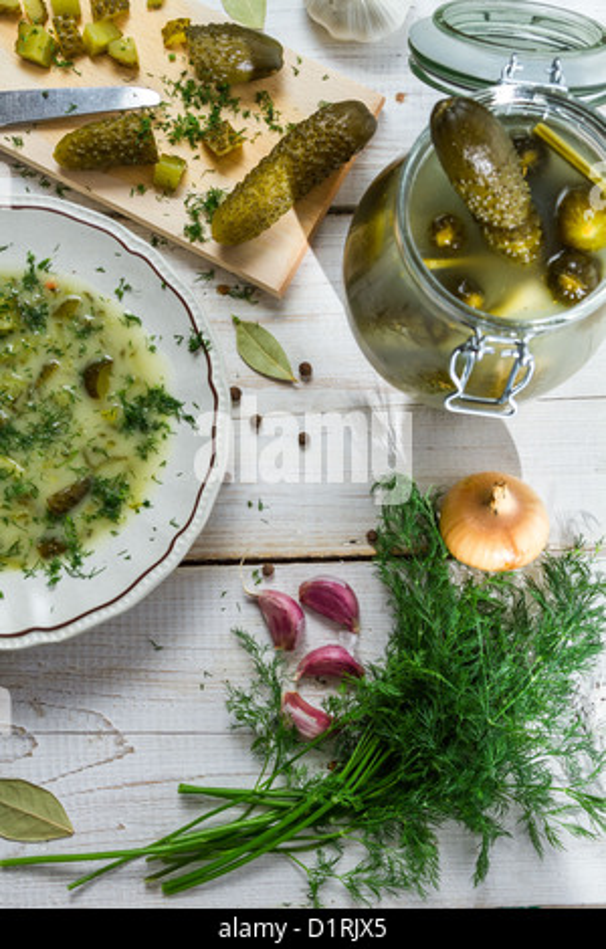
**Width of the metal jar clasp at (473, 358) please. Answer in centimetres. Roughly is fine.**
Around 4 centimetres, I'd say.

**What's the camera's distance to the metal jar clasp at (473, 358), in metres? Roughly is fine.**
Depth: 0.64 metres.

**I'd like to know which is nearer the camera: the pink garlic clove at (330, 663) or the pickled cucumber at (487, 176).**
Looks like the pickled cucumber.

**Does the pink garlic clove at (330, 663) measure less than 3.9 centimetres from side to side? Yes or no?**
Yes.

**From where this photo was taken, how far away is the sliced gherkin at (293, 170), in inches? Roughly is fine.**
The depth is 31 inches.

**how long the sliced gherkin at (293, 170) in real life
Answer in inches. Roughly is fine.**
Maybe 4 inches.

